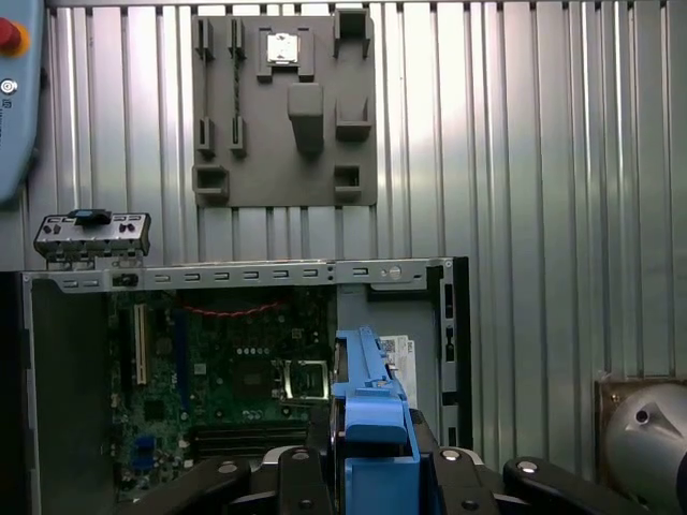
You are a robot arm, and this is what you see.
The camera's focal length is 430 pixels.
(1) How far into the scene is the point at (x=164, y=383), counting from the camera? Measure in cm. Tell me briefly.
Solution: Along the camera's viewing axis, the point at (x=164, y=383) is 46.9 cm out.
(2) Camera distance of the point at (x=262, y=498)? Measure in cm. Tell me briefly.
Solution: The point at (x=262, y=498) is at a depth of 9.8 cm.
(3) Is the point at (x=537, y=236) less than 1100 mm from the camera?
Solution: Yes.
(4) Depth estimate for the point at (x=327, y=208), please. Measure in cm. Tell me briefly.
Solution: The z-distance from the camera to the point at (x=327, y=208) is 49.3 cm.
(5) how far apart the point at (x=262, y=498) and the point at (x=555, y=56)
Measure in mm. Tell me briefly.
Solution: From the point at (x=262, y=498) to the point at (x=555, y=56) it is 578 mm.
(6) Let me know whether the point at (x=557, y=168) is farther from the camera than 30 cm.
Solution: Yes.
